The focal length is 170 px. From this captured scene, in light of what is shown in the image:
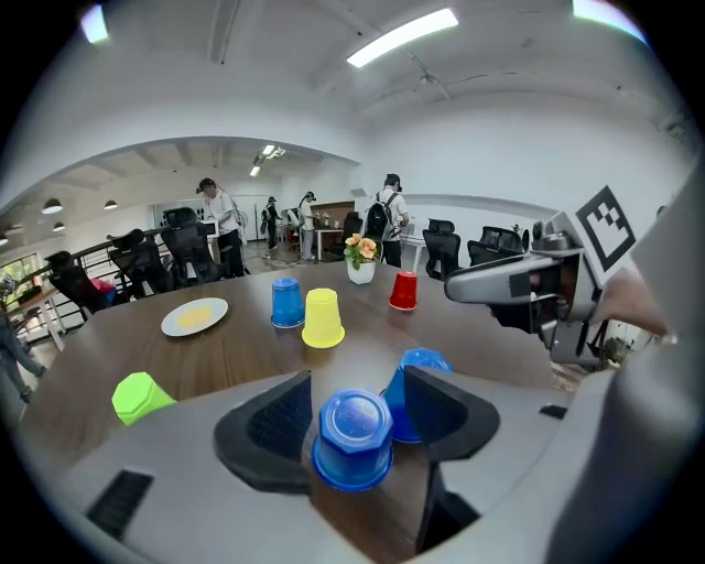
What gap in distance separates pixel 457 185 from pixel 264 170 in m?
5.36

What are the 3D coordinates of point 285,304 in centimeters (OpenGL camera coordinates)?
(-12.6, -3.4, -28.8)

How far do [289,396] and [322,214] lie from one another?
4.66 m

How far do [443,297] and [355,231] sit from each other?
298.1cm

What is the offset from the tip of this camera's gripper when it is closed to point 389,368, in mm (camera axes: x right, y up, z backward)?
(40, -65, -111)

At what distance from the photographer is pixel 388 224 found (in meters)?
1.71

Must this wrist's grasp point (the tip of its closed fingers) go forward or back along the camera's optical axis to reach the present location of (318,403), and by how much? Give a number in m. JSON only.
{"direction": "forward", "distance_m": 0.055}

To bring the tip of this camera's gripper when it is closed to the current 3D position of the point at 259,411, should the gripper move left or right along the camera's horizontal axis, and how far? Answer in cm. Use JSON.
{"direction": "left", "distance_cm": 5.1}

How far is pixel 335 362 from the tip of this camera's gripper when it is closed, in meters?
0.14

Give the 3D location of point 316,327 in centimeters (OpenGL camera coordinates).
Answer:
(-5.9, -6.5, -24.8)

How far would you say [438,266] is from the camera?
203.6 cm

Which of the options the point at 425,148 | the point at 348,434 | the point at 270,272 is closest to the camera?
the point at 348,434

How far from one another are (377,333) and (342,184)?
399.9 cm

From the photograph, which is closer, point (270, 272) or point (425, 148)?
point (270, 272)

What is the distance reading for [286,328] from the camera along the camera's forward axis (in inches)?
11.44

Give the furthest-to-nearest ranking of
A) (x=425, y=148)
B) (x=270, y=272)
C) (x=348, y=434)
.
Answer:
(x=425, y=148) → (x=270, y=272) → (x=348, y=434)

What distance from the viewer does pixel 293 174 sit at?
14.469ft

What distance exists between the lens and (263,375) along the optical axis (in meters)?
0.19

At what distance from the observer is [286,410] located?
76mm

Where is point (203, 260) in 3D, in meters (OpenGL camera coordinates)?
(-1.468, 0.245, -1.268)

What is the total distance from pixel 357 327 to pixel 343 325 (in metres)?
0.03

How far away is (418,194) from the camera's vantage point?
2303mm

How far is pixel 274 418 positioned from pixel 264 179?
20.244ft

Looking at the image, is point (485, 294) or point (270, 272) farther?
point (270, 272)

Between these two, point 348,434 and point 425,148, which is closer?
point 348,434

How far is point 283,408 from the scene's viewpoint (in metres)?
0.07

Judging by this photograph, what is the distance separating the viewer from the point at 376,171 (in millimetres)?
2696
